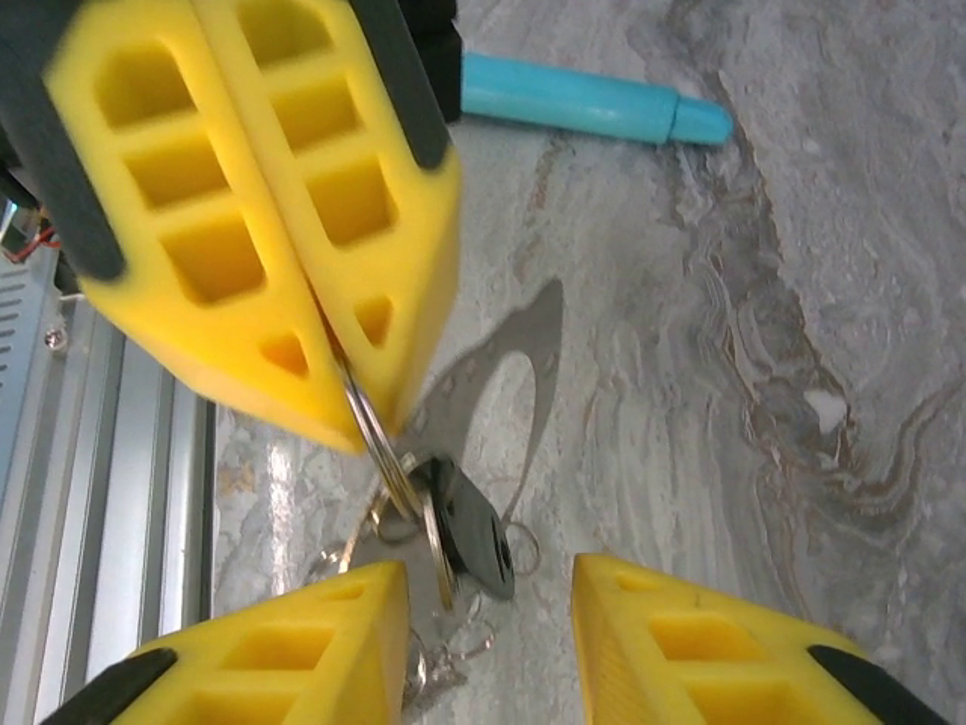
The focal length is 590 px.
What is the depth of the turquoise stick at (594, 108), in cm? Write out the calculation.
Physical size ≈ 3.2 cm
Edges: (591, 132), (600, 76)
Size in pixels = √((600 − 591)² + (132 − 76)²) = 57 px
Distance = focal length × physical size ÷ size in pixels = 590 × 3.2 ÷ 57 = 33.1 cm
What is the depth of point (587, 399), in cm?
28.7
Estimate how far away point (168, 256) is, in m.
0.073
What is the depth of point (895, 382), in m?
0.282
